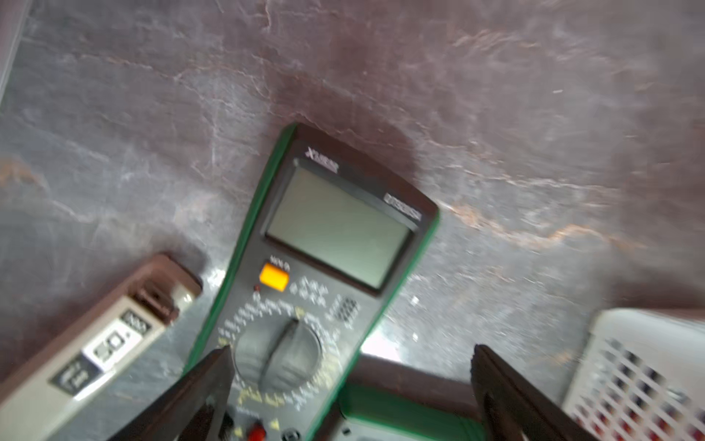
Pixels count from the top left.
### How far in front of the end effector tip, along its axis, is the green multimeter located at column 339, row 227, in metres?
0.046 metres

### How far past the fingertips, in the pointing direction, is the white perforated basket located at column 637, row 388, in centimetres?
3.5 centimetres

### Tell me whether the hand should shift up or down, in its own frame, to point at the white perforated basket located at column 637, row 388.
down

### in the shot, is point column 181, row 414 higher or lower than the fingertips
lower

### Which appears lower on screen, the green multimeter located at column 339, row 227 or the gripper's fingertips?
the gripper's fingertips

